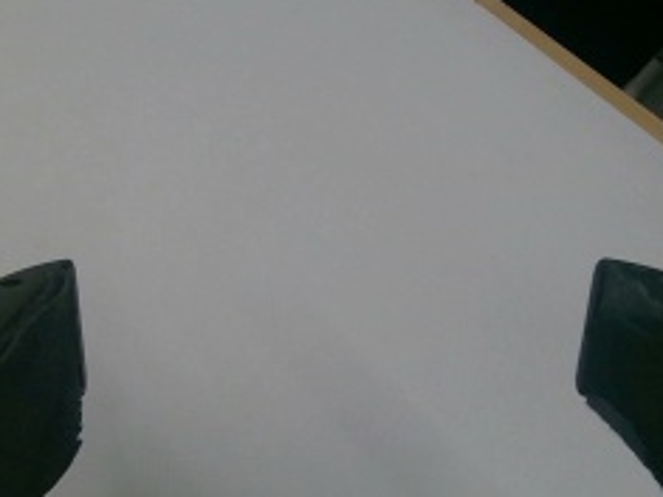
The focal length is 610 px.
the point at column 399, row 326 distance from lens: 20 cm
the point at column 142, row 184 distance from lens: 20 cm
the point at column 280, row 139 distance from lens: 24 cm
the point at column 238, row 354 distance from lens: 17 cm
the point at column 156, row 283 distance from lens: 17 cm
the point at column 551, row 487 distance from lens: 19 cm
